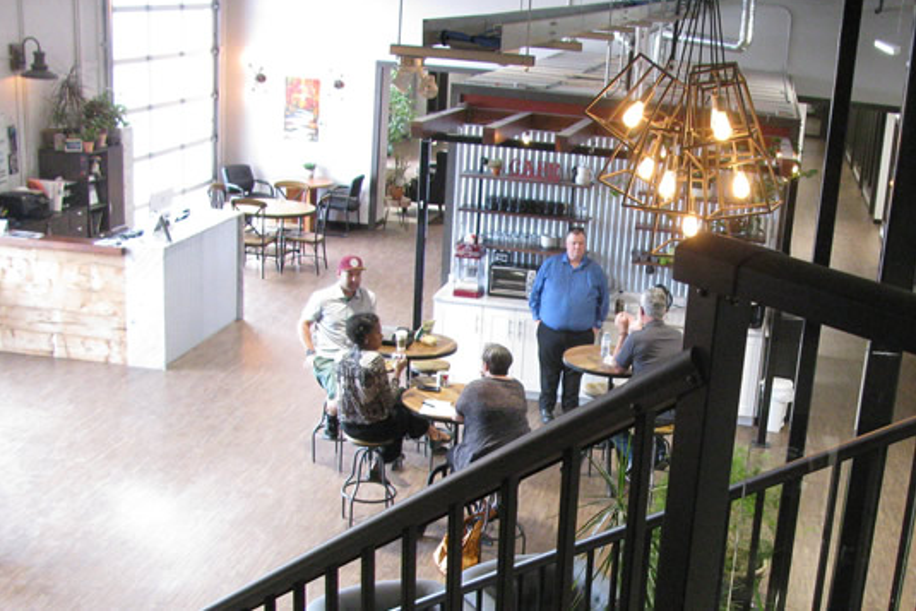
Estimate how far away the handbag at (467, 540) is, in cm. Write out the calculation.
Opposite edges: (434, 562), (485, 521)
True span ≈ 32.4 cm
Apparent span = √((485 - 434)² + (562 - 521)²) = 65 px
Focal length ≈ 1090 px
Distance from the camera = focal length × true span / apparent span = 1090 × 32.4 / 65 = 543.3 cm
